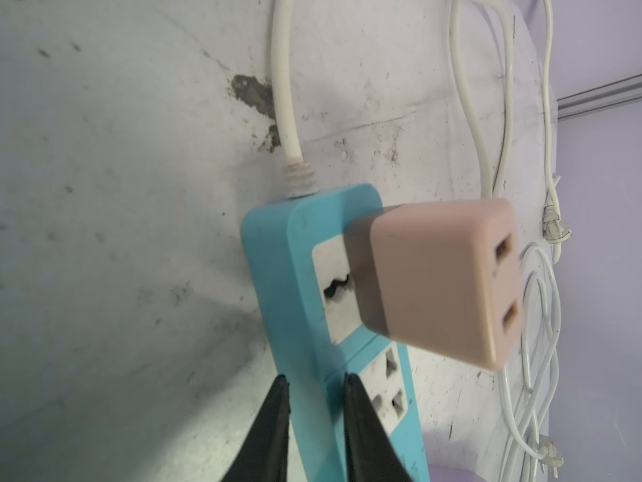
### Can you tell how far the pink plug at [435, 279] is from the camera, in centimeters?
7.3 centimeters

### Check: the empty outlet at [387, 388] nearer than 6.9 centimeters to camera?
No

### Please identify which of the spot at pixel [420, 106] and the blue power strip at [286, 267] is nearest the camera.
The blue power strip at [286, 267]

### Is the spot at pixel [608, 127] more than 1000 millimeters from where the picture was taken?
No

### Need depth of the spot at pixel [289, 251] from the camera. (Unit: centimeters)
8.3 centimeters

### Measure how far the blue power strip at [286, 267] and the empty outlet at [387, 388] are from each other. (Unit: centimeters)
6.9 centimeters

